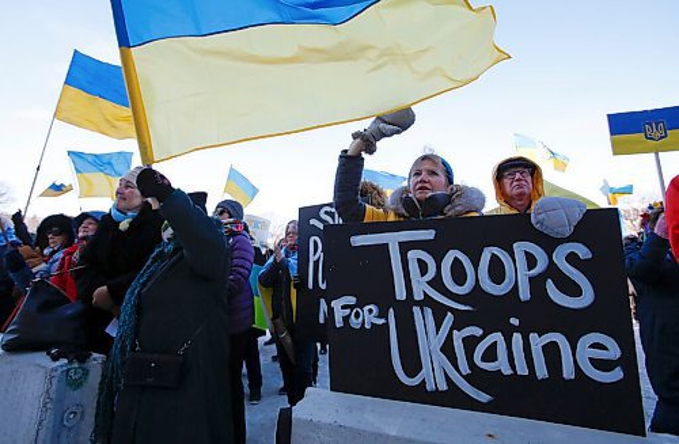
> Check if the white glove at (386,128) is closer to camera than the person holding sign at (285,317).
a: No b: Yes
b
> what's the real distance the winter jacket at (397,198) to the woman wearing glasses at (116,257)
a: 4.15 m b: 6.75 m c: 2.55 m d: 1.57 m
d
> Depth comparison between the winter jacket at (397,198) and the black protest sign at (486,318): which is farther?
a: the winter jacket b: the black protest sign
a
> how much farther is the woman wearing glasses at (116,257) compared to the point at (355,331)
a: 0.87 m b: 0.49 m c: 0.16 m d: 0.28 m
a
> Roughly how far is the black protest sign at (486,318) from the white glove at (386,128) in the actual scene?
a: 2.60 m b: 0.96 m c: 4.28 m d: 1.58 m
b
